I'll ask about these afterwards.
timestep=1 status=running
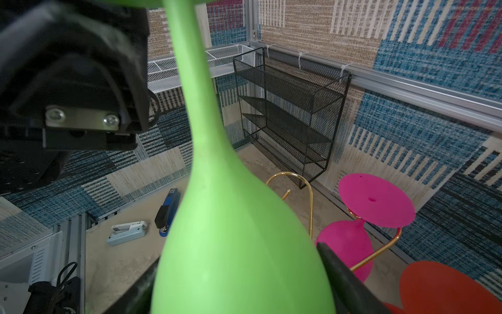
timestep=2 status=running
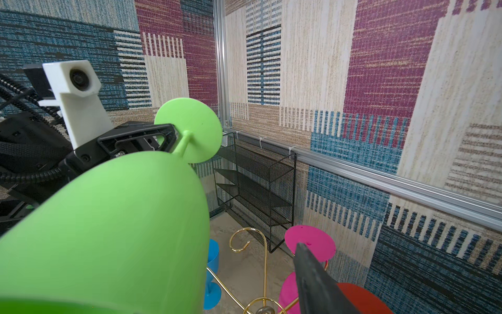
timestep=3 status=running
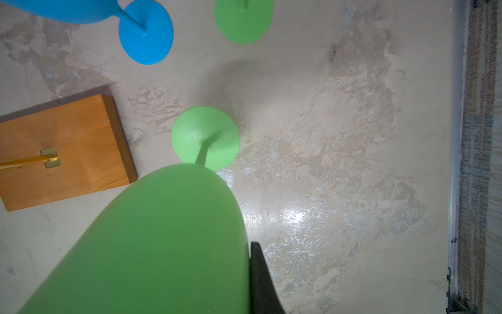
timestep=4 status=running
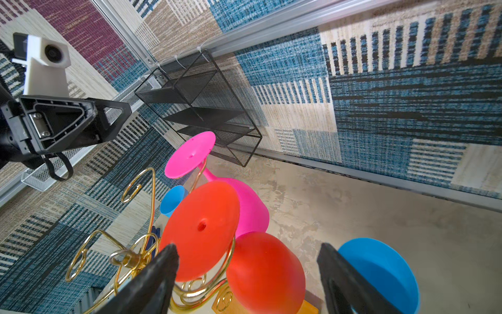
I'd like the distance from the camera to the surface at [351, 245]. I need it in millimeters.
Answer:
About 247 mm.
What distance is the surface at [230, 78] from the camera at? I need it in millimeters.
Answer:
About 522 mm.
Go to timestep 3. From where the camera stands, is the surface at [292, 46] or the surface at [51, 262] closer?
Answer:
The surface at [292, 46].
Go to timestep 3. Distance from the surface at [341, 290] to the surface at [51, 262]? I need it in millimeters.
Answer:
About 494 mm.
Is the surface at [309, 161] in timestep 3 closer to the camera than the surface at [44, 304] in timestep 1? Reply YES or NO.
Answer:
YES.
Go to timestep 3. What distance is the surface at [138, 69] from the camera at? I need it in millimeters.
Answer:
About 247 mm.
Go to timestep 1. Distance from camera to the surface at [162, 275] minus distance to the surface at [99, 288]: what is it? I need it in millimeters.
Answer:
About -396 mm.
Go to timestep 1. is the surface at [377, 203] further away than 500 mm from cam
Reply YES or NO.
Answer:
NO.
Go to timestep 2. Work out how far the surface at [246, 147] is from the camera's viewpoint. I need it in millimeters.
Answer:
About 731 mm.
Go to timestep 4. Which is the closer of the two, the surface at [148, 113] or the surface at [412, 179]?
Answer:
The surface at [412, 179].
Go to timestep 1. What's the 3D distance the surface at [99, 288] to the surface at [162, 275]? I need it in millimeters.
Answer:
About 603 mm.
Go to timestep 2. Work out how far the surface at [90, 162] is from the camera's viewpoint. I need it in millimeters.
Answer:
About 177 mm.
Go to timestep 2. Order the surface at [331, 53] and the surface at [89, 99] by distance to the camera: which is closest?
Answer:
The surface at [89, 99].
